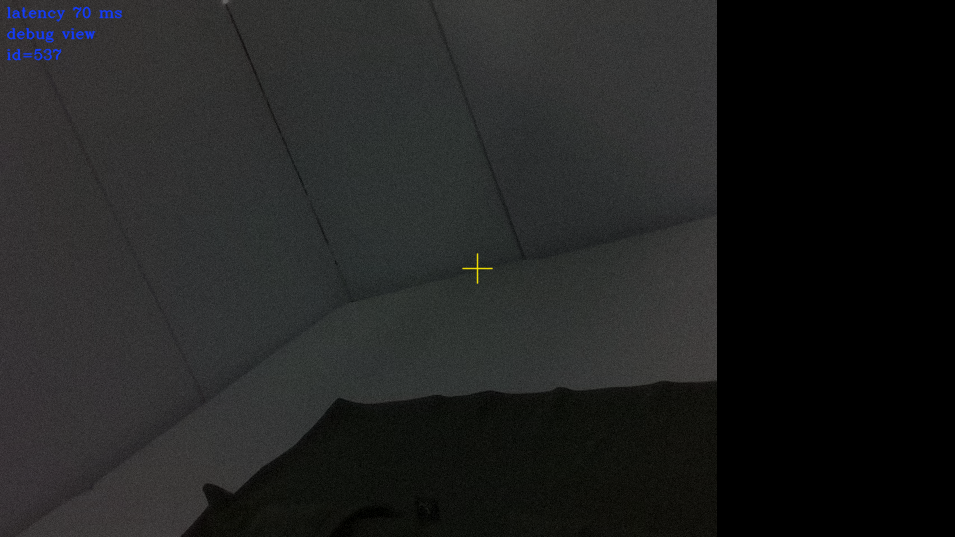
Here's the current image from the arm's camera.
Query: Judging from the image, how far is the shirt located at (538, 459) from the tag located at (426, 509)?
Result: about 89mm
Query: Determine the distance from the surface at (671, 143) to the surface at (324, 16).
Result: about 574mm
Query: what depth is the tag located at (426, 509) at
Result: about 487mm
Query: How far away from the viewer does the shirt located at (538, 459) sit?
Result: about 496mm
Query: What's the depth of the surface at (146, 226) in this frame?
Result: about 1030mm
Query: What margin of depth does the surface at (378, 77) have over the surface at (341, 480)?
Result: about 515mm
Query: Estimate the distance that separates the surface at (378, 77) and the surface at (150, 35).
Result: about 370mm
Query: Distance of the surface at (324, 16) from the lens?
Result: about 1117mm
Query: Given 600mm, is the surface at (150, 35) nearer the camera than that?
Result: no
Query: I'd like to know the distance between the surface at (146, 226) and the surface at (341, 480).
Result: about 592mm
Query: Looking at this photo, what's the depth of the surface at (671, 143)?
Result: about 896mm
